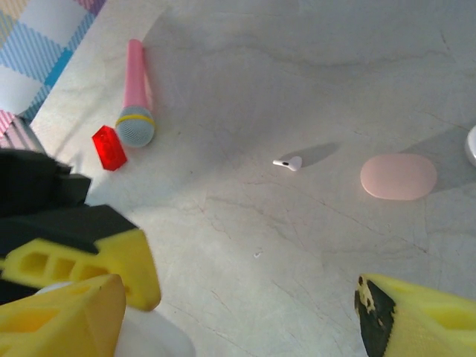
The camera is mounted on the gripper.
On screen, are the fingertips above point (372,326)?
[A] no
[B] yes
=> [B] yes
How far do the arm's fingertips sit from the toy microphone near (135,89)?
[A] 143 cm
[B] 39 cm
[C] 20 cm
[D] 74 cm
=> [B] 39 cm
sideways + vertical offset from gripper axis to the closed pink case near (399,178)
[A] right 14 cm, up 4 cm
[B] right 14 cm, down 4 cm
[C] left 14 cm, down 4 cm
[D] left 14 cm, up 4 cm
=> [B] right 14 cm, down 4 cm
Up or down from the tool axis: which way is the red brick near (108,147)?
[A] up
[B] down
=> [B] down
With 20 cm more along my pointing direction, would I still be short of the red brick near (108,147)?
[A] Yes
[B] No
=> [A] Yes
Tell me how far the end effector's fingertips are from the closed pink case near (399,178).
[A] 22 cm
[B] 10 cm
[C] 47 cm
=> [A] 22 cm
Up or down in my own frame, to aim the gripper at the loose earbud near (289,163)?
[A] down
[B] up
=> [A] down
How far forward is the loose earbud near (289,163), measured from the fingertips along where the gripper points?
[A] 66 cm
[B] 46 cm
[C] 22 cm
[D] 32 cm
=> [C] 22 cm
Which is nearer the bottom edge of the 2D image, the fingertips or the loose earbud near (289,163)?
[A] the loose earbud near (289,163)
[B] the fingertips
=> [B] the fingertips
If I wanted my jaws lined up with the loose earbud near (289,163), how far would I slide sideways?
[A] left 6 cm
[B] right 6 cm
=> [B] right 6 cm
